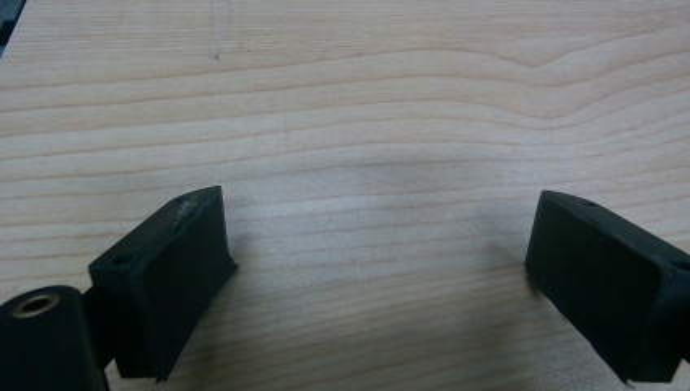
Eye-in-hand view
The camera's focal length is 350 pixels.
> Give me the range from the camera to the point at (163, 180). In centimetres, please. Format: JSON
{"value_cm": 11.1}
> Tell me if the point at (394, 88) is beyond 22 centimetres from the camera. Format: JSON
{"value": false}
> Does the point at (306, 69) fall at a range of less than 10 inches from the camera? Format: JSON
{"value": true}
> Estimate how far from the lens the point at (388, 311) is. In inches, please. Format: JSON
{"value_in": 3.7}
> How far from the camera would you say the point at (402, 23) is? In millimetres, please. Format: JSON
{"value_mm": 143}
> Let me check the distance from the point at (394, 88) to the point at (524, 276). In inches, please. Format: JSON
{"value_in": 3.0}
